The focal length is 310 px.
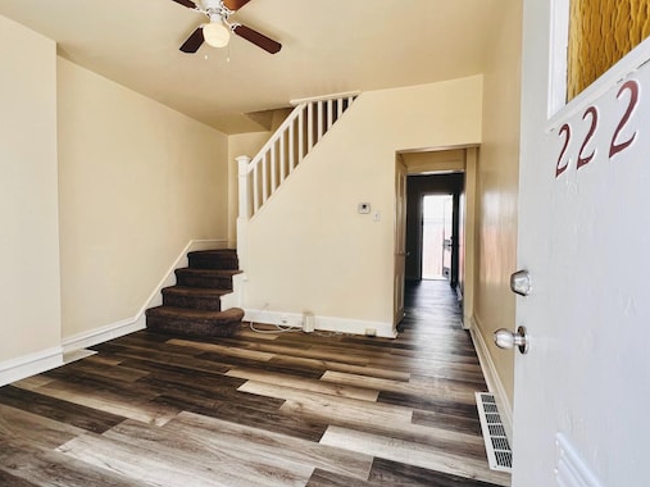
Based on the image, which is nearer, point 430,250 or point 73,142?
point 73,142

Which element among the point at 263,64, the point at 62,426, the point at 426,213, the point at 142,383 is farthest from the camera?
the point at 426,213

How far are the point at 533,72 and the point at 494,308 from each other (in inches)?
75.0

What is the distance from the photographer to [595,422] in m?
0.46

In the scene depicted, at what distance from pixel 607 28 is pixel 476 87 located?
2.91m

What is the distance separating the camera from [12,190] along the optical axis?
2285 mm

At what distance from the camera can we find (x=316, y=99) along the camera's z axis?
11.7 feet

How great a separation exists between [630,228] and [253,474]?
5.48ft

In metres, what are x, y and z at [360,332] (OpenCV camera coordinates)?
(0.40, 0.99, 3.49)

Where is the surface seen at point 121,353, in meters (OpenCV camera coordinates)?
(-1.89, 1.01, 2.89)

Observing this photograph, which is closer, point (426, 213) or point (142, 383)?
point (142, 383)

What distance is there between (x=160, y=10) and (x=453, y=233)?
20.6ft

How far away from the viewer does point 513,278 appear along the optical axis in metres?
0.76

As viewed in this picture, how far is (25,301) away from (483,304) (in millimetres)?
3758

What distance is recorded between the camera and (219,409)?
197 centimetres

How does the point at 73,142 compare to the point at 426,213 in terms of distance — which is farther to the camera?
the point at 426,213

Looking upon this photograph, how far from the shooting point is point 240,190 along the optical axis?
3.94 metres

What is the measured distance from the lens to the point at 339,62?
2.81 metres

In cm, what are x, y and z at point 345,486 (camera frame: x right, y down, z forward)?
(9, 107, 138)

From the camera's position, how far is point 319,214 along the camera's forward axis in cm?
363

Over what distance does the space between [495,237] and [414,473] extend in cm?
160

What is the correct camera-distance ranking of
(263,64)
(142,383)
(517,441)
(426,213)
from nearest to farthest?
(517,441)
(142,383)
(263,64)
(426,213)
